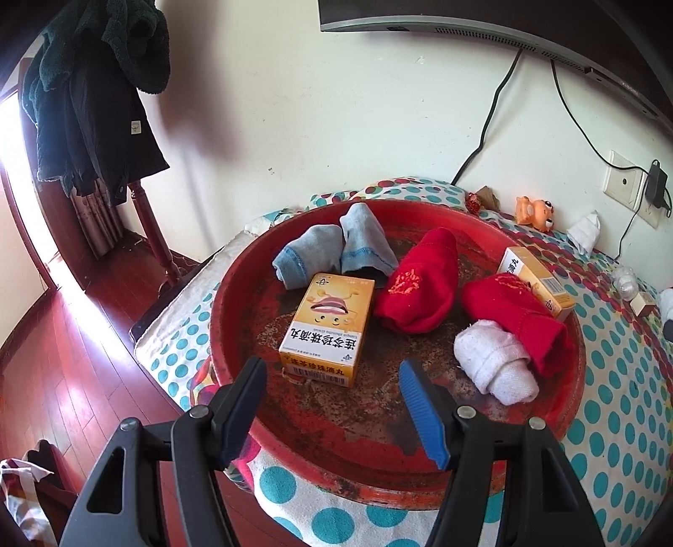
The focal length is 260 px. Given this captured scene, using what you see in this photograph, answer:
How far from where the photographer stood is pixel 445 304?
7.34 inches

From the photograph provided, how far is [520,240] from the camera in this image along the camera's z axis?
315 millimetres

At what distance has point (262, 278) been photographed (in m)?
0.26

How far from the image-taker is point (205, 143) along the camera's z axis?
2.168 ft

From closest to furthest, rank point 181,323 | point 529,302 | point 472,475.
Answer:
point 472,475 < point 529,302 < point 181,323

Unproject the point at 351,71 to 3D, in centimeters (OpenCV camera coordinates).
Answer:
(3.7, -41.7, 36.0)

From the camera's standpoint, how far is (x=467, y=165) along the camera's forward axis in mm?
379

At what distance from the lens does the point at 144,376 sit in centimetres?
82.4

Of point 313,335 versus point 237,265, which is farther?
point 237,265

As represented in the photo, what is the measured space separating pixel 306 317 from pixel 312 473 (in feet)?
0.36

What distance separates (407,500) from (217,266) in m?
0.57

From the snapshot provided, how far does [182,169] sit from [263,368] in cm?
102.5

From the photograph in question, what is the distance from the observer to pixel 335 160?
512 mm

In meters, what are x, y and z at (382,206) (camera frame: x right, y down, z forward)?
(0.066, -0.109, 0.320)

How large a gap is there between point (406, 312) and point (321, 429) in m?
0.10

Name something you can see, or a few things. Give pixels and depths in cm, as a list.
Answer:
- red sock (420, 290): 18.8 cm
- red round tray (420, 471): 12.4 cm

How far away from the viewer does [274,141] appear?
0.55 meters

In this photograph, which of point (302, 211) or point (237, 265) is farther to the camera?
point (302, 211)
